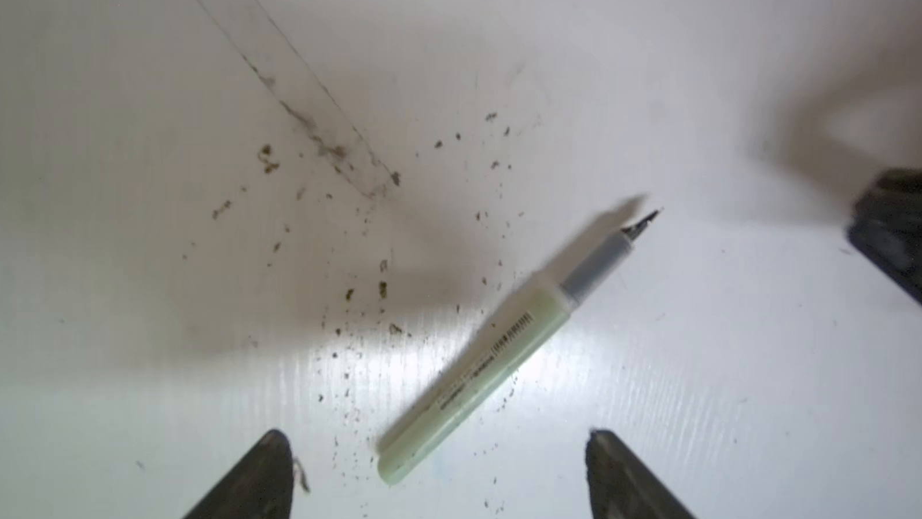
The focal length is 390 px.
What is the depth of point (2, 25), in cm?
9.4
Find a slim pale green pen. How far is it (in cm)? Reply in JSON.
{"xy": [491, 362], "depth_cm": 13.4}
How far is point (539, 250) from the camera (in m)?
0.13
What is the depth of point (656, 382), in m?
0.15
